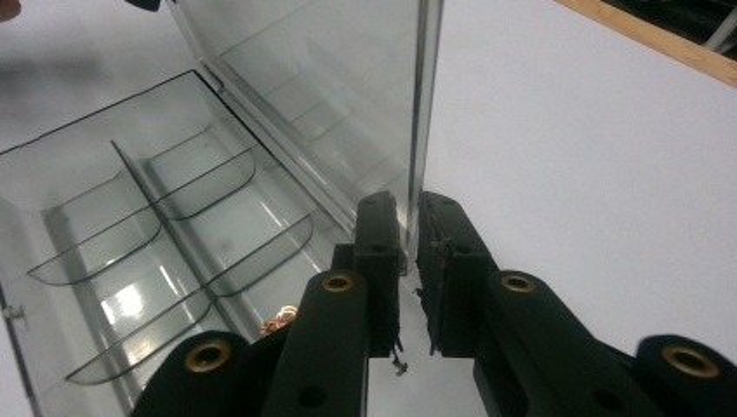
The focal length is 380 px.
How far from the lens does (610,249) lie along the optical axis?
206mm

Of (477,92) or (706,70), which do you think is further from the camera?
(706,70)

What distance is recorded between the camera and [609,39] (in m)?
0.32

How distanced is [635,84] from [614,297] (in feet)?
0.61

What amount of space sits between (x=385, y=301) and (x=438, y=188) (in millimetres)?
162

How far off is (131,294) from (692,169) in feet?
1.11

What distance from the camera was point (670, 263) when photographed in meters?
0.20

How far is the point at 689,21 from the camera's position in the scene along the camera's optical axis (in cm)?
144.3

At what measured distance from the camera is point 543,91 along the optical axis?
0.28 m

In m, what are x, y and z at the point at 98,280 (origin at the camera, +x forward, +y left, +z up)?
(0.194, 0.140, -0.038)

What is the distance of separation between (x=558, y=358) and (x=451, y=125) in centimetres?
22.2

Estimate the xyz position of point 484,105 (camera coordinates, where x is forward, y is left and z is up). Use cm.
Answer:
(27.2, -8.4, 7.4)

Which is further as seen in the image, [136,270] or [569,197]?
[569,197]

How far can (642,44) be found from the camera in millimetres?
336

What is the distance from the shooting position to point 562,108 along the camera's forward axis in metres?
0.27

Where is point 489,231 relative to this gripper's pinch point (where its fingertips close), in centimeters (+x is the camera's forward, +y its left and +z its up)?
(10.0, -5.9, -0.7)

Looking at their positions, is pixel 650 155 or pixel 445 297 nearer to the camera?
pixel 445 297

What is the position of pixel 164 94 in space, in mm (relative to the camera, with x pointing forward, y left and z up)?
(218, 118, 66)

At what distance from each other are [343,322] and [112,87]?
0.31m

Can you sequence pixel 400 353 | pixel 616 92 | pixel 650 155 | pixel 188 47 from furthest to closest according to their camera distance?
pixel 188 47
pixel 616 92
pixel 650 155
pixel 400 353

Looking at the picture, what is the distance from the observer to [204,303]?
18.7cm

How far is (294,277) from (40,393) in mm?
105

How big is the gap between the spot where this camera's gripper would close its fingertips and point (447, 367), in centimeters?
9.3

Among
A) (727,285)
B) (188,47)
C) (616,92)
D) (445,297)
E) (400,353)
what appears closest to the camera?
(445,297)

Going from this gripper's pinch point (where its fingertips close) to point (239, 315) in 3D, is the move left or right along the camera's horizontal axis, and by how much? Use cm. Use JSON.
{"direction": "left", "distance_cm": 7.2}

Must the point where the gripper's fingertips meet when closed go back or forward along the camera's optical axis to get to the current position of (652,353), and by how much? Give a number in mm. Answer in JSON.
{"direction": "back", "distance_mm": 54}

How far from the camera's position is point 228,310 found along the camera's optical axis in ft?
0.61
